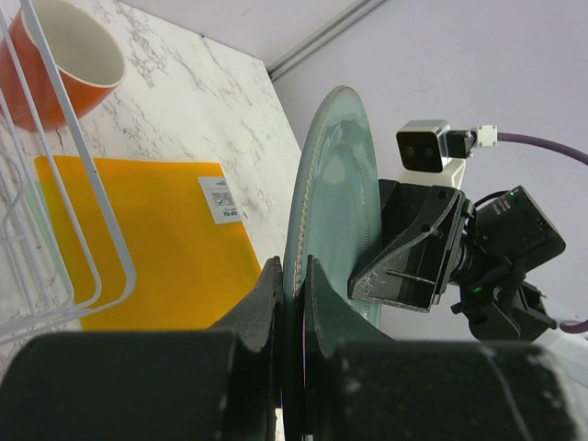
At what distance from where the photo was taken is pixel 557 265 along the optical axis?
0.68 m

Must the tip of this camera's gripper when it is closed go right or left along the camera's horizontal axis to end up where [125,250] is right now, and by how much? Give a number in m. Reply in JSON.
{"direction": "left", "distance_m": 0.119}

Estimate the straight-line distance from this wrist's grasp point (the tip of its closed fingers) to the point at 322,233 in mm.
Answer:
38

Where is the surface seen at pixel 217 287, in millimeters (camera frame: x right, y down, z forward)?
(-100, 80, 439)

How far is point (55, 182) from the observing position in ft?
1.11

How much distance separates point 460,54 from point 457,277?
54.5 cm

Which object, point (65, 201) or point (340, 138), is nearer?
point (340, 138)

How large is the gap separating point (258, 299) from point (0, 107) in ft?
1.18

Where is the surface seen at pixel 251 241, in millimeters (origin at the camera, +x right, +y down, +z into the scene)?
(-73, 30, 549)

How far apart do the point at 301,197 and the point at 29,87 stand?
30.0cm

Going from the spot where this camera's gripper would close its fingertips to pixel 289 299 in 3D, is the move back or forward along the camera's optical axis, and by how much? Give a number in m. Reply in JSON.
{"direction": "back", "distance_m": 0.048}

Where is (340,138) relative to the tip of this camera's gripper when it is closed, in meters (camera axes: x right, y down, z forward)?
(0.023, -0.062, 0.037)

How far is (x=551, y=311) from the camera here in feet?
1.20

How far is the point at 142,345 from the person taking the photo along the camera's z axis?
3.4 centimetres

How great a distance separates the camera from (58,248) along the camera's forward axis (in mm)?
320

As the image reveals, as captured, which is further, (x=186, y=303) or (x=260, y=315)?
(x=186, y=303)

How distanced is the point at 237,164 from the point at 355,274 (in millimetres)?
393

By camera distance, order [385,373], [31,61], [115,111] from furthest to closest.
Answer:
[115,111] > [31,61] > [385,373]

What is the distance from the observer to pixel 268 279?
11.6 cm

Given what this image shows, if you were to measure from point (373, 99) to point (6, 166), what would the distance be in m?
0.67

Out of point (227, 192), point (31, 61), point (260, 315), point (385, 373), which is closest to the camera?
point (385, 373)

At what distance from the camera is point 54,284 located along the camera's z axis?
0.31m

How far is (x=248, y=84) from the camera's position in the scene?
2.373 ft

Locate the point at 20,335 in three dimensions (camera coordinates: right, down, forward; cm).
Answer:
(-20.9, 8.6, 26.7)

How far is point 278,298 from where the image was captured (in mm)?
101

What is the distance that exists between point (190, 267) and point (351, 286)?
24.2 centimetres
